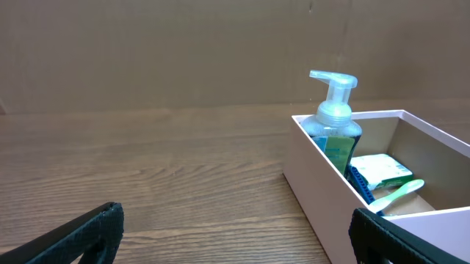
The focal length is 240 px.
How far to the left or right of where the gripper is pointing is the green-and-white Dettol packet @ (384, 173) in centimeters?
=> Right: 22.0 centimetres
need to line the fingers up with the bottle, which way, left or right?
=> Right
How far from the camera would you say the bottle is in centimeters?
=> Approx. 30.5 centimetres
